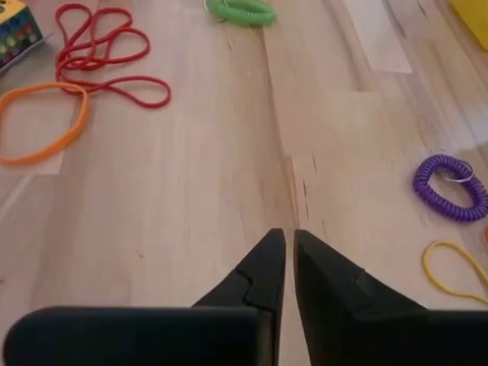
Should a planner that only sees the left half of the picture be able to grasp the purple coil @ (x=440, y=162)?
No.
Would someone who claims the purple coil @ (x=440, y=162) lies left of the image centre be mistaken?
Yes.
